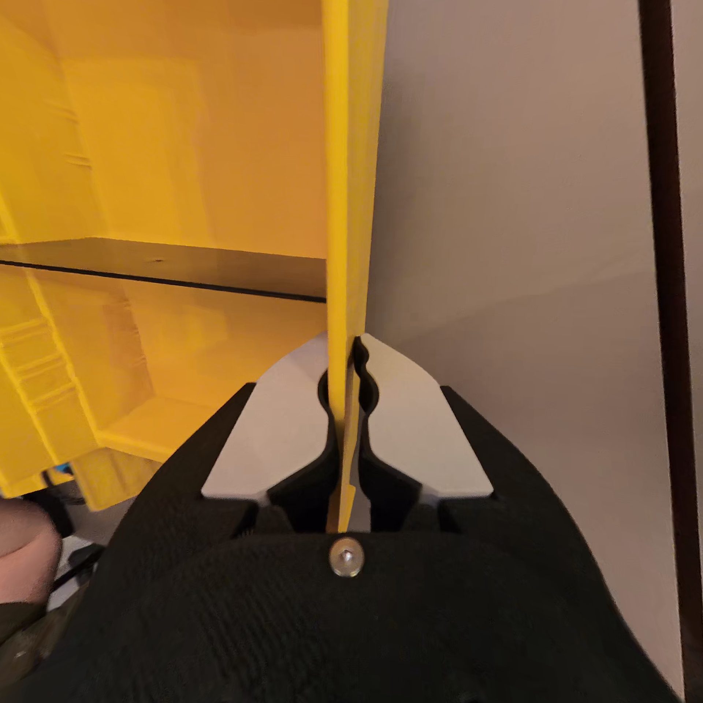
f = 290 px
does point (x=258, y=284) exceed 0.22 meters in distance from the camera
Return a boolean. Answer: false
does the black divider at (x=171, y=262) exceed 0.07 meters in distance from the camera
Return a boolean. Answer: true
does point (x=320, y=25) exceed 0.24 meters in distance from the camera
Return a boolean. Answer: false
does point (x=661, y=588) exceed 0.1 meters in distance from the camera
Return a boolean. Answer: true
